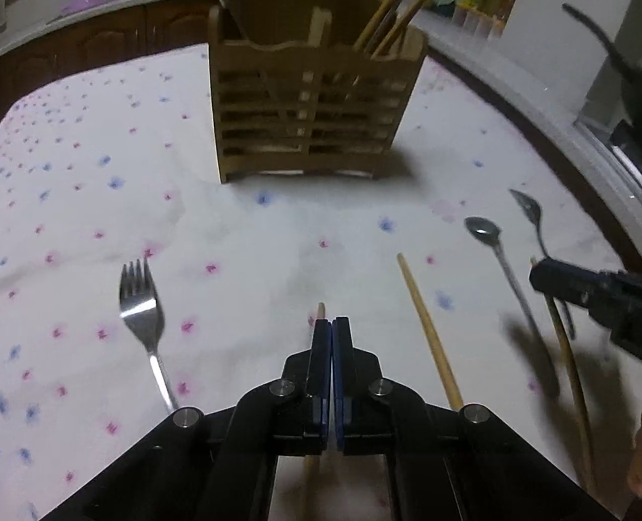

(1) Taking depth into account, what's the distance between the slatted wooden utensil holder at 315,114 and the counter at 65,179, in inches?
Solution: 9.3 inches
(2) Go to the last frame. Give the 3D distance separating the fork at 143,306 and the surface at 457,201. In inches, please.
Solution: 10.7 inches
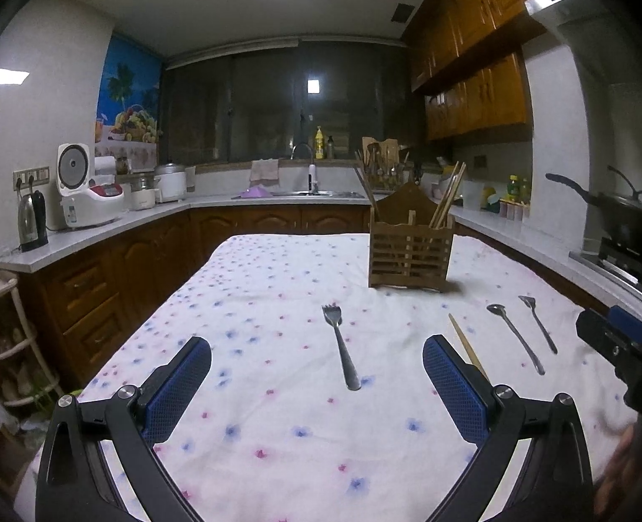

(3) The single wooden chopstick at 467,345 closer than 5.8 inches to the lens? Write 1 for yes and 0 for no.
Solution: 0
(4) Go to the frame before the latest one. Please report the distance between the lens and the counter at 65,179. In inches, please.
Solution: 8.3 inches
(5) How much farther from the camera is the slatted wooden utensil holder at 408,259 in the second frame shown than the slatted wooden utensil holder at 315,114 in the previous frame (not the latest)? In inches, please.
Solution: 8.4 inches
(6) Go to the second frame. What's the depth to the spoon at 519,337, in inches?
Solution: 10.8 inches
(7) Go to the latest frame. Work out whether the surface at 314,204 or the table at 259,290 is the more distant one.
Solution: the surface at 314,204
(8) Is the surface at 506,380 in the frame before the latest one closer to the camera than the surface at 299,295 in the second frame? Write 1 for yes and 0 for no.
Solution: 1
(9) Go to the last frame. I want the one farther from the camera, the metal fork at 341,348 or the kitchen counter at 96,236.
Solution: the kitchen counter
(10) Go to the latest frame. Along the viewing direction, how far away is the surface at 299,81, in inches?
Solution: 71.7 inches
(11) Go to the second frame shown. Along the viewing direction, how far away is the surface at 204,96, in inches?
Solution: 71.9 inches
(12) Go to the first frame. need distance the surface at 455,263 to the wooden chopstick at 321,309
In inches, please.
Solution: 4.6 inches
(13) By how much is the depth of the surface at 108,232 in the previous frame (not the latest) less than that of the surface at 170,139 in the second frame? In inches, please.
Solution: 68.1 inches
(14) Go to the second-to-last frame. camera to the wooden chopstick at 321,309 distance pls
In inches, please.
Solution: 7.4 inches
